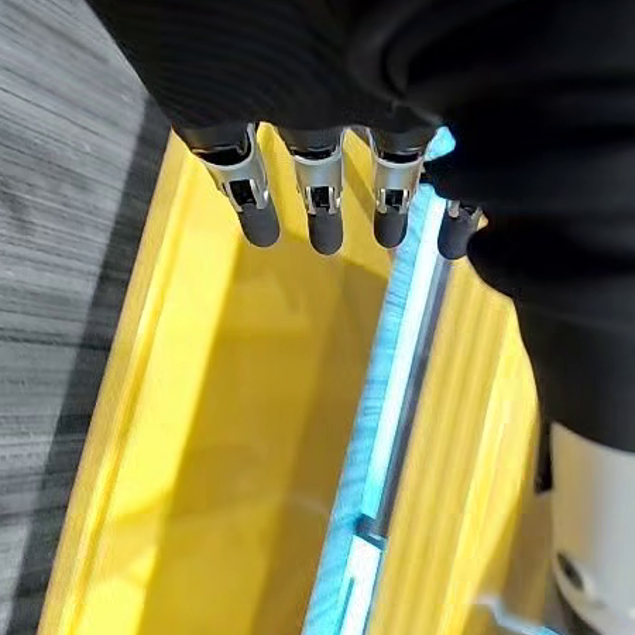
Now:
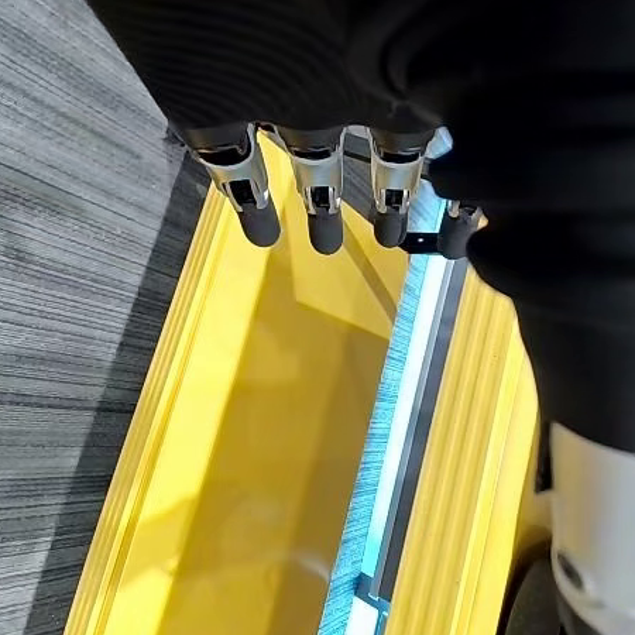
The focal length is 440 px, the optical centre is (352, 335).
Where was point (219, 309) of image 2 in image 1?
[201, 228]
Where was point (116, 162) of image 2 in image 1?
[80, 67]
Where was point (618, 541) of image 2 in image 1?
on the gripper
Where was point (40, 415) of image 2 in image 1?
[16, 350]
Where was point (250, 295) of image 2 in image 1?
[236, 215]
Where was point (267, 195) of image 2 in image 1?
on the gripper
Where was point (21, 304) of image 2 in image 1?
out of view
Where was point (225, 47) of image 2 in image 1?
on the gripper
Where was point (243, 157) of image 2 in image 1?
on the gripper
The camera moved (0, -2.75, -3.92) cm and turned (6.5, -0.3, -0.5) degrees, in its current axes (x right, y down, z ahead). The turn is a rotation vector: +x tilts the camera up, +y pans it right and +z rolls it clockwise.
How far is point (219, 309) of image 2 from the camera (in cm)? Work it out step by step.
In image 1: (201, 228)
Lens distortion: small
Without the rotation = (201, 228) rotated by (-6.5, 0.3, 0.5) degrees = (207, 279)
Disparity in y = 279 - 309 = -30 px
Pixels from centre = 279 - 335 = -56 px
Depth = (focal length * move down - pixels from centre * move ahead) / disparity = (440 * (-2.75) - (-56) * (-3.92)) / (-30) = (-1210 - 219.52) / (-30) = -1429.52 / (-30) = 47.7 cm
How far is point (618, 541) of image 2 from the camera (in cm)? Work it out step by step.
In image 1: it moves with the camera, so can't triangulate
Depth by eye ~ 6.5 cm
